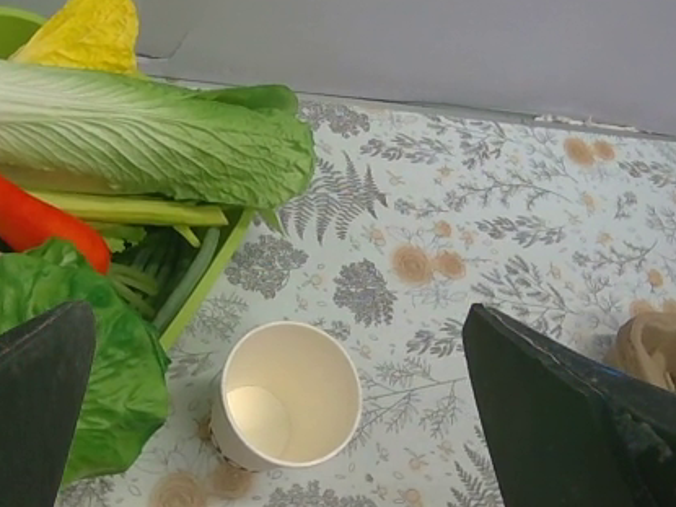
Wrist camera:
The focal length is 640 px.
Question: Distance from the jaw tips to the lidless white paper cup along the approach axis?
Answer: 130 millimetres

Question: How far apart sideways are the gripper tips and the lidless white paper cup, and in what direction?
Answer: Right by 1 millimetre

